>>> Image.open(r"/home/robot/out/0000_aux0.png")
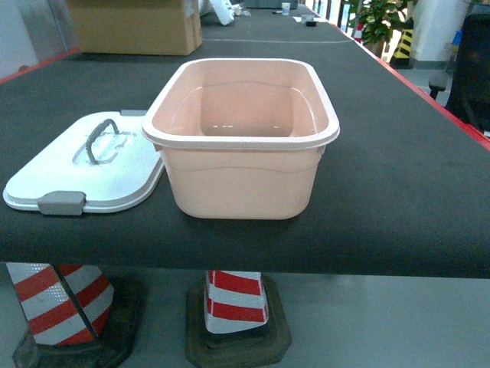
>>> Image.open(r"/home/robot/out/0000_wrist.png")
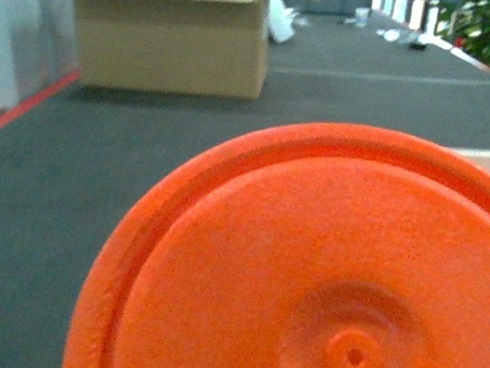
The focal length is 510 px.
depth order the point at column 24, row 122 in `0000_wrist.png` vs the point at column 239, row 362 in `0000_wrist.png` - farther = point at column 24, row 122 in `0000_wrist.png`
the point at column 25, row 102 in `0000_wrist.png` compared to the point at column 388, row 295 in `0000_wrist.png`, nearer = point at column 388, row 295 in `0000_wrist.png`
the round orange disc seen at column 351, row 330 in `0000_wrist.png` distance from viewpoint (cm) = 8.6
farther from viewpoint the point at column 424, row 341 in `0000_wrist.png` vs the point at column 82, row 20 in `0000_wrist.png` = point at column 82, row 20 in `0000_wrist.png`
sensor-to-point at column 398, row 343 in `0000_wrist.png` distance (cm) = 8.6
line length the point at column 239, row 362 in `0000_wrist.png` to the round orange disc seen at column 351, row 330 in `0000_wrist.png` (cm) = 2.0
